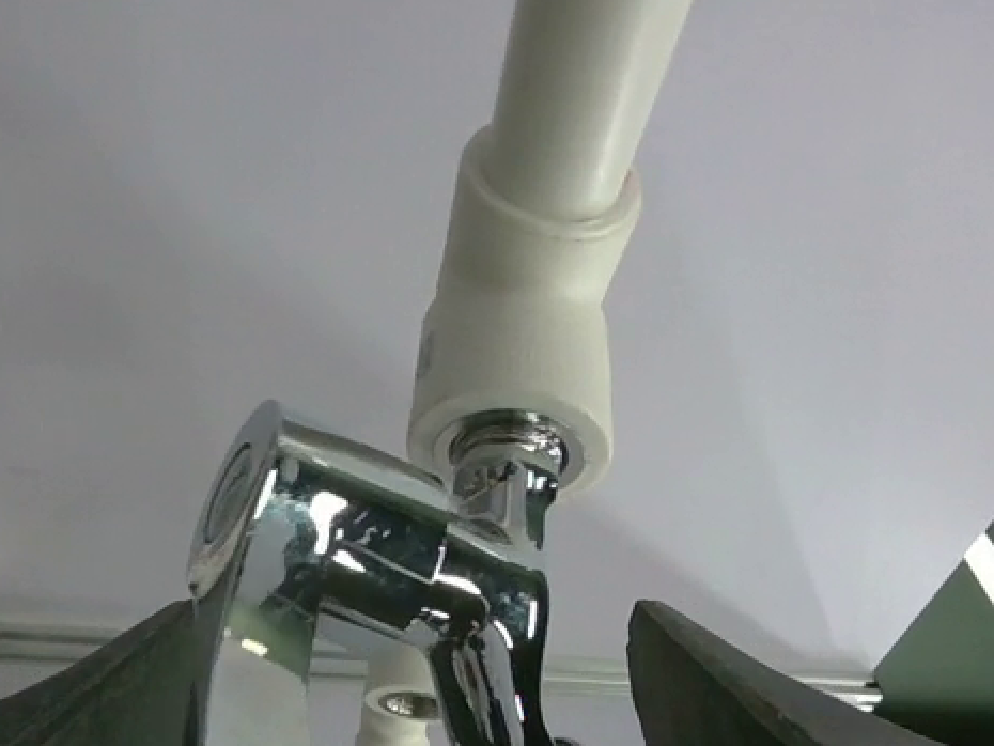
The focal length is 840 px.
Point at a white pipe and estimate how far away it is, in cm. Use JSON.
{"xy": [593, 43], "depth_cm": 11.7}
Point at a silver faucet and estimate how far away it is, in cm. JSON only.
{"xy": [332, 537], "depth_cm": 12.2}
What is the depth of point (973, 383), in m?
0.641
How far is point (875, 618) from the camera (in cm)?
84.5
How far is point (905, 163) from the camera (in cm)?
52.2
